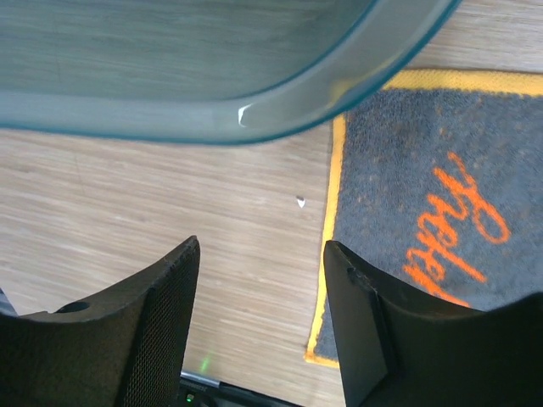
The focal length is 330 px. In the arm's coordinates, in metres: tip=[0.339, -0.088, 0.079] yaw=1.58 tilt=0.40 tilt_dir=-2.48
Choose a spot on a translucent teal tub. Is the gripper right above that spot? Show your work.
Translucent teal tub: at (187, 71)
Going straight down, the gripper lands at: (291, 181)
Gap right in the picture ≈ -0.059 m
Gap up in the picture ≈ 0.060 m
Picture right, in the arm's axes = (cos(yaw), sin(yaw)) = (cos(1.58), sin(1.58)) = (-0.009, 1.000)
Picture up, in the arm's axes = (-sin(yaw), cos(yaw)) = (-1.000, -0.009)
Move = gap right × picture right + gap up × picture up = -0.059 × (-0.009, 1.000) + 0.060 × (-1.000, -0.009) = (-0.059, -0.060) m
Target = tip + move = (0.339, -0.088) + (-0.059, -0.060) = (0.280, -0.148) m
Distance to move = √((-0.059)² + (-0.060)²) = 0.084 m
Lined up (within 0.02 m)? 0.084 ≥ 0.02, so no
